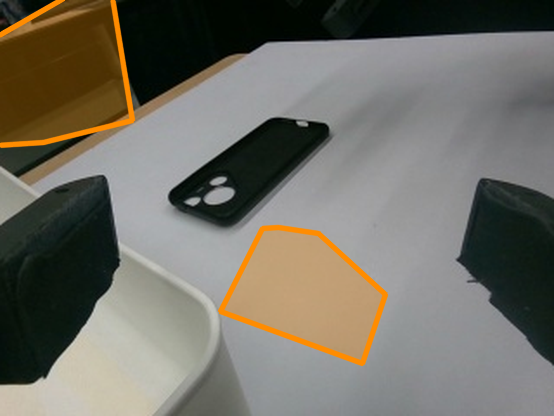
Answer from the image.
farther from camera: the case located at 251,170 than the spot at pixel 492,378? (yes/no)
yes
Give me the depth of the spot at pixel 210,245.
about 285 millimetres
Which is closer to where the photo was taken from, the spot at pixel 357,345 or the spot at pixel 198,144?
the spot at pixel 357,345
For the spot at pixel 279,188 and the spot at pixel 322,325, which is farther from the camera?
the spot at pixel 279,188
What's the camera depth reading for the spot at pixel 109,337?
about 227 millimetres
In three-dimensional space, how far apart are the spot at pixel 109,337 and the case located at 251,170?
about 190 millimetres
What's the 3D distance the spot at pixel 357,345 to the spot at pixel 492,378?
about 62 millimetres
